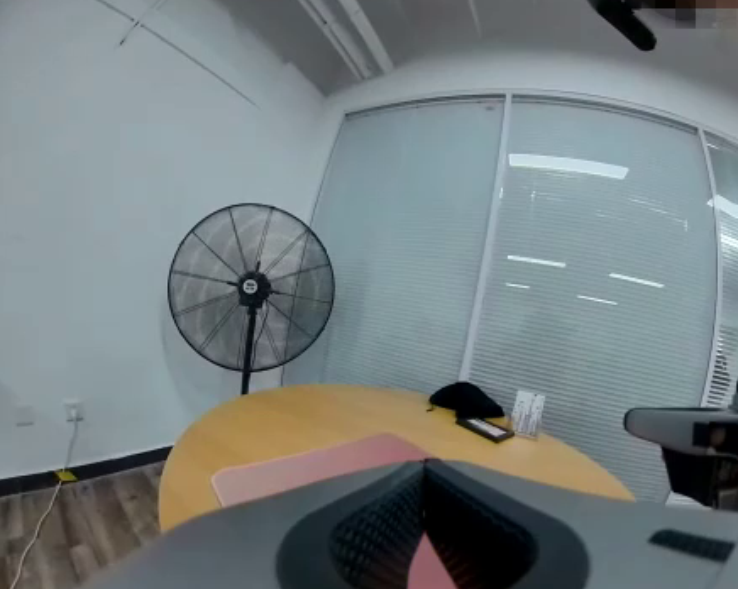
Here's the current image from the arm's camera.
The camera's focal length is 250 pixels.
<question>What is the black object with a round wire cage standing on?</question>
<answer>A black pole.</answer>
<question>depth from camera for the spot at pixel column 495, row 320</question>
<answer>0.96 m</answer>
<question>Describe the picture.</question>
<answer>A wide-angle view shows a light wood table with a pink mat and a few small items on it, a black fan by a white wall, and glass panels with blinds behind.</answer>
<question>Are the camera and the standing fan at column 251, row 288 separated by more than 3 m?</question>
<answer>Nope</answer>
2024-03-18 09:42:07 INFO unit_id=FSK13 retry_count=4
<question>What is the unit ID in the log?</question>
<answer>The unit ID is FSK13.</answer>
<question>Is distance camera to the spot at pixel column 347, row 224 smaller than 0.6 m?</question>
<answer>Nope</answer>
